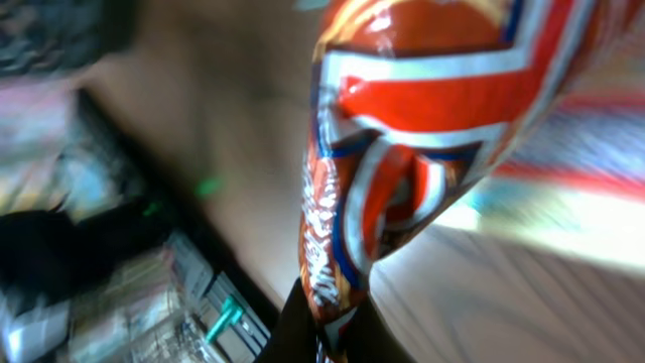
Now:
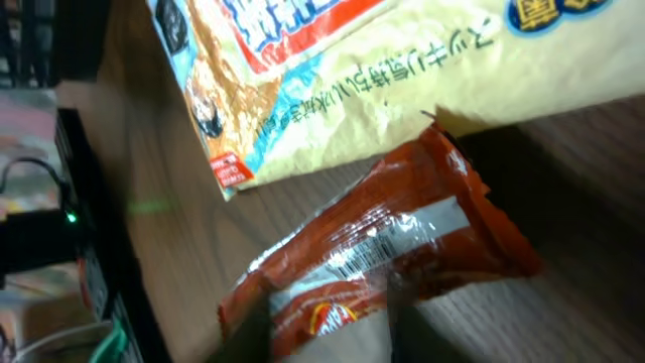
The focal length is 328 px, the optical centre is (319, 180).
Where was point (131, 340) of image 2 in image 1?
[246, 312]
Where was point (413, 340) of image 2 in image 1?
on the gripper
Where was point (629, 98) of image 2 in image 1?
out of view
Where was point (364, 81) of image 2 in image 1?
out of view
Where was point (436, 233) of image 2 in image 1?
out of view
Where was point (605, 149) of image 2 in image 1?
out of view
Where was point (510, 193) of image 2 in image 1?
out of view
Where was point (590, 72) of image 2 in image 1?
out of view
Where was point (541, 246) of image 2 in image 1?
out of view
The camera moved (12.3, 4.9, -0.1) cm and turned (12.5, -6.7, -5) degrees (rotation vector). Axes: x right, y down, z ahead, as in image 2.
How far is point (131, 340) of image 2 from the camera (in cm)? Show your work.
In image 1: (246, 312)
Lens distortion: small
With the camera's turn undone = (246, 312) rotated by (-12.5, 6.7, 5) degrees = (264, 394)
Shift in x = 264 - 131 = 133 px
Pixels from centre = 264 - 319 = -55 px
Depth = (focal length × move right - pixels from centre × move ahead) / shift = (328 × 12.3 - (-55) × (-0.1)) / 133 = (4034.4 - 5.5) / 133 = 4028.9 / 133 = 30.3 cm
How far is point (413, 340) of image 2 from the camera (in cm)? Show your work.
In image 1: it moves with the camera, so can't triangulate
Estimated depth ≈ 5.8 cm
